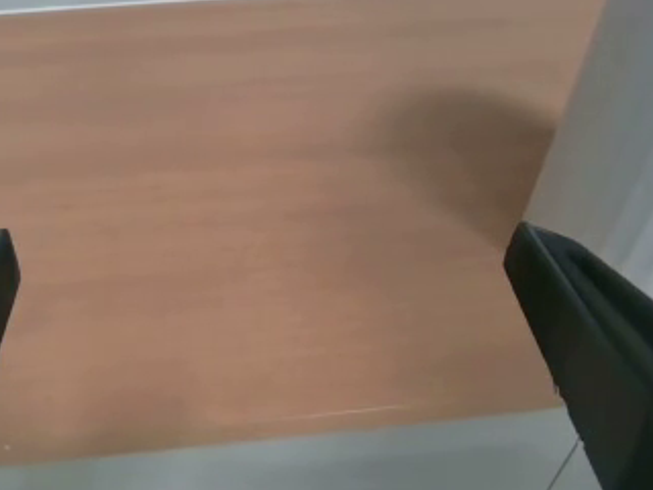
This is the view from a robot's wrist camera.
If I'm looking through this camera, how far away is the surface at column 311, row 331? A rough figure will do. Around 389 mm
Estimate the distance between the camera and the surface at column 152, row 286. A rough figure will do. Around 403 mm
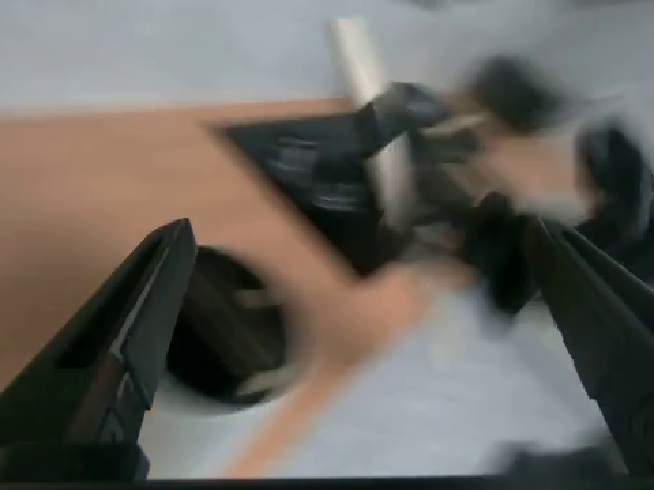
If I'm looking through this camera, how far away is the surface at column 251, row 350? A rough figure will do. Around 307 mm
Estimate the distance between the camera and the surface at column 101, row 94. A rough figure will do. Around 538 mm
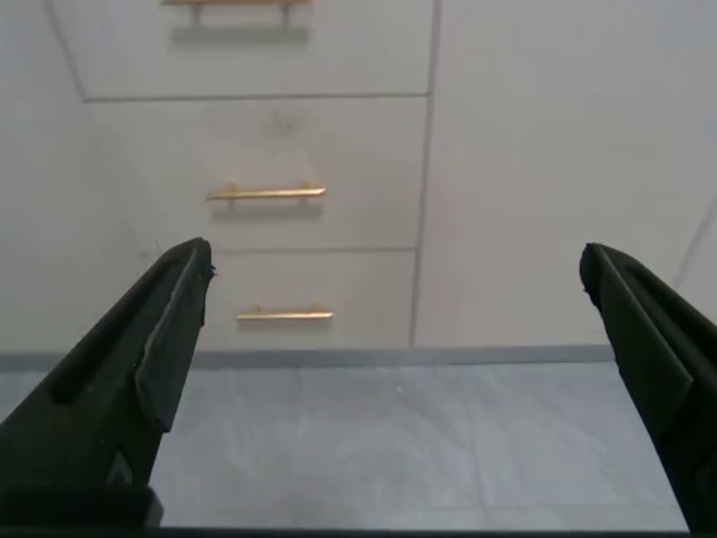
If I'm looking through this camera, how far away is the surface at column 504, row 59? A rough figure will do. Around 599 mm
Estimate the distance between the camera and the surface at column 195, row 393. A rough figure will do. Around 912 mm
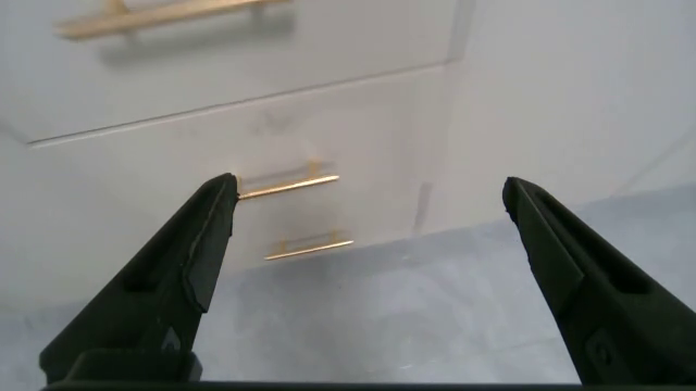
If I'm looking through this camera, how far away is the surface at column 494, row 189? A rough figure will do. Around 691 mm
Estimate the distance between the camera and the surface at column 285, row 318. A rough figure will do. Around 766 mm
